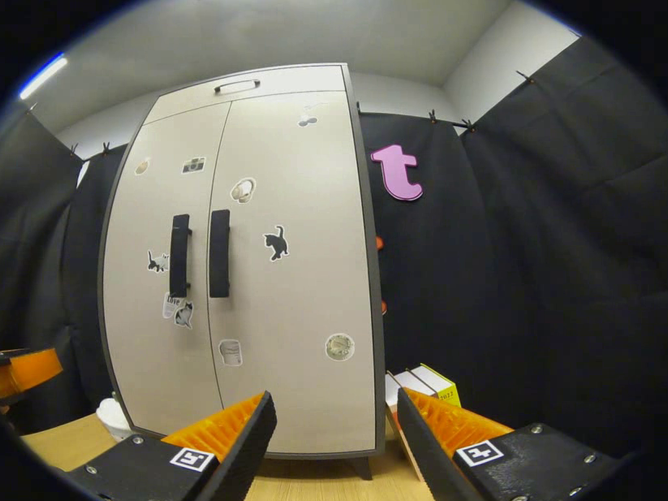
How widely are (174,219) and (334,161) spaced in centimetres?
29.1

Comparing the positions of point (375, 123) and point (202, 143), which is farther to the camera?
point (375, 123)

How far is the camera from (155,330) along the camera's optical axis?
0.361 m

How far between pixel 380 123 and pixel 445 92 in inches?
52.61

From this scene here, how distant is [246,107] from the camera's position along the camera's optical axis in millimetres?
471

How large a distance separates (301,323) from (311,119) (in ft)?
1.406

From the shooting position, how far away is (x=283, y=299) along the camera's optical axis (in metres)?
0.378

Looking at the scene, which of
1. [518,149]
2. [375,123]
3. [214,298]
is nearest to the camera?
[214,298]

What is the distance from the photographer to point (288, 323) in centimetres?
37.1

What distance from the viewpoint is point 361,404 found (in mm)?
345

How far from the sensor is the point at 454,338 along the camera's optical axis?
78.4cm

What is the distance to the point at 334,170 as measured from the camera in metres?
0.428

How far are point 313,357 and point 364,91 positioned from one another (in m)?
2.038

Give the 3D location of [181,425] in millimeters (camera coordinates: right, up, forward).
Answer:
(-292, -367, 319)

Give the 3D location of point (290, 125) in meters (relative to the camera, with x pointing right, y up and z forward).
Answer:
(-0.084, 0.281, 0.453)

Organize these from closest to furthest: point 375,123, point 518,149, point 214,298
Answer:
point 214,298
point 518,149
point 375,123

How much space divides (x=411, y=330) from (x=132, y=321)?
0.790 meters

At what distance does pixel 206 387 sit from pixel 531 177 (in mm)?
1134

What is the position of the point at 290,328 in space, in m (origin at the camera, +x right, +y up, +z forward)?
(-0.064, -0.132, 0.369)

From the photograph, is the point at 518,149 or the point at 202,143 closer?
the point at 202,143

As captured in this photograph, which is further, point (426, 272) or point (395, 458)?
point (426, 272)

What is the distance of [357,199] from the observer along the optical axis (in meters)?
0.416

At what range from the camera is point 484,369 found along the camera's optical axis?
743 millimetres
